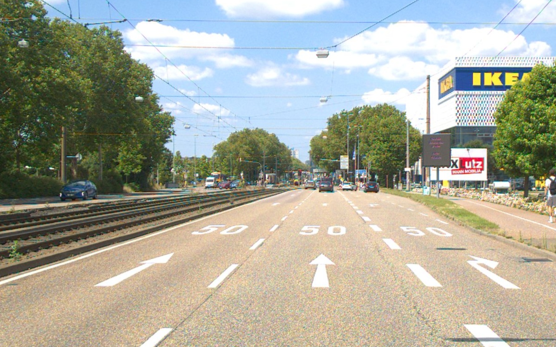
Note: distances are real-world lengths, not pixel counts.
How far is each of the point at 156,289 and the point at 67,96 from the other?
47647mm

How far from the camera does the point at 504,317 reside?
869 cm

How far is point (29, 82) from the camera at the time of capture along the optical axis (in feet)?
186

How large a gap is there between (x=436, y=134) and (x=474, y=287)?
54.5 m

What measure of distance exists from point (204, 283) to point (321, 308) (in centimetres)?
283

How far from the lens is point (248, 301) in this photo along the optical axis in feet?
33.0

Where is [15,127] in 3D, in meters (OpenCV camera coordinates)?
(-21.61, -3.58, 64.36)

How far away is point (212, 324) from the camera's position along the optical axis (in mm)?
8456

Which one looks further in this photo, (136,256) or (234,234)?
(234,234)

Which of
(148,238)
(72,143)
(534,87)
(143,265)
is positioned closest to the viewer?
(143,265)

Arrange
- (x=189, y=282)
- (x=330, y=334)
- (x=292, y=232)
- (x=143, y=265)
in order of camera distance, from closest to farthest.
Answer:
(x=330, y=334)
(x=189, y=282)
(x=143, y=265)
(x=292, y=232)

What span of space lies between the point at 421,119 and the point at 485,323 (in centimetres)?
6762

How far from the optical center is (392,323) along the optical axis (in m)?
8.39

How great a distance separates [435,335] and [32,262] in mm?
9664

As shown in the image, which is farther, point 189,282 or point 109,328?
point 189,282

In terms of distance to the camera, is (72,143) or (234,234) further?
(72,143)

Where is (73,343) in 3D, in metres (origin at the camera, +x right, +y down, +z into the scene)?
(-2.00, 1.59, 7.58)

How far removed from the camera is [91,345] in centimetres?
747

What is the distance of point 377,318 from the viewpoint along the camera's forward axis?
8541 mm

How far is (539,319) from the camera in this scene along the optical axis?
8475mm

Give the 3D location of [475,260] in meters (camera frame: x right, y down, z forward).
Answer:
(4.03, 1.70, 15.04)

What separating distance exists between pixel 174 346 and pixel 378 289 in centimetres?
439

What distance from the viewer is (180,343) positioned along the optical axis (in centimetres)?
751
